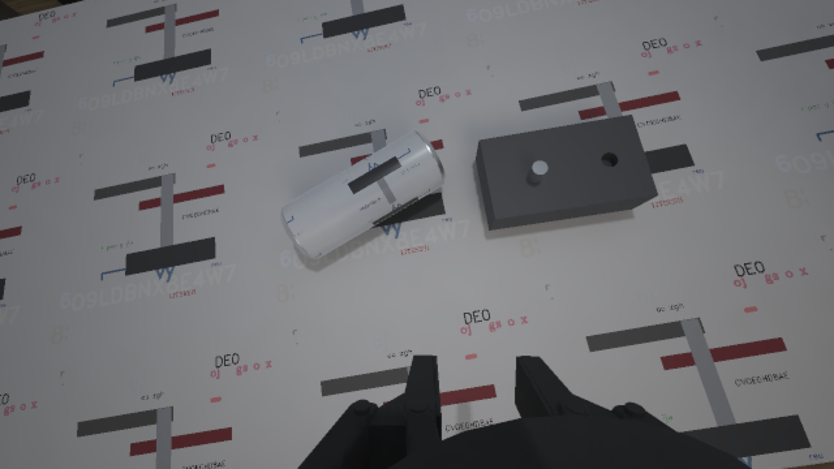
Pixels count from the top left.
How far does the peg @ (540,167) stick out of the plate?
1.5 cm
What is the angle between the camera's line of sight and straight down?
14 degrees
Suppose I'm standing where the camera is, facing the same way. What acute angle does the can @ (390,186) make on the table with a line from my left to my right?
30 degrees
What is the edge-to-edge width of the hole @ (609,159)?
1.2 cm
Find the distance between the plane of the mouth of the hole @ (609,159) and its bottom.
1.0 cm
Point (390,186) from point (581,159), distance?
15.4 cm
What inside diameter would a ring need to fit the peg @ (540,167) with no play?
1.1 cm
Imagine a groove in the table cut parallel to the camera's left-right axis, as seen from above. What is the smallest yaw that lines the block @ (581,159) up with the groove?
7 degrees
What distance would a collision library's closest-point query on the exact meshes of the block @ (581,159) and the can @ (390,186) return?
3.2 cm
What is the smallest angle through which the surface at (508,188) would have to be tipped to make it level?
0 degrees
